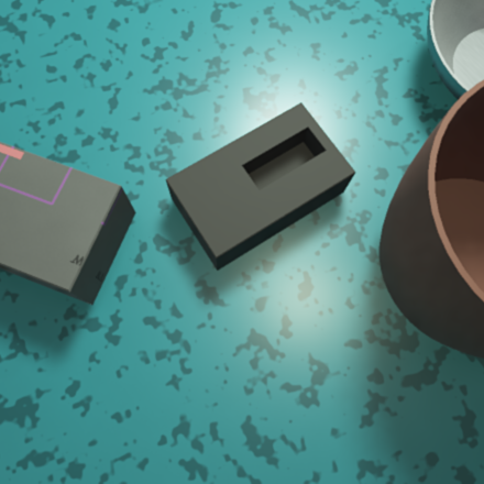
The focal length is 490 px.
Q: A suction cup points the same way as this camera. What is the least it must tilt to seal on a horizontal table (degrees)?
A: 16
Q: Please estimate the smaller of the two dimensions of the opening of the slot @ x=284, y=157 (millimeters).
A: 17
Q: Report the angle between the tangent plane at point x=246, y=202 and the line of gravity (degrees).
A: 90
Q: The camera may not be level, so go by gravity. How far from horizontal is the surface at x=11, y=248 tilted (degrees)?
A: 0
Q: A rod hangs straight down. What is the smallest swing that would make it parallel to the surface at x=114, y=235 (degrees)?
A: 0
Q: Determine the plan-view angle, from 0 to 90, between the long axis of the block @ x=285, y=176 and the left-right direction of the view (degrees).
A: 33
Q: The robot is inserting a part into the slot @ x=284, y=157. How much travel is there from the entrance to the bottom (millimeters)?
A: 18
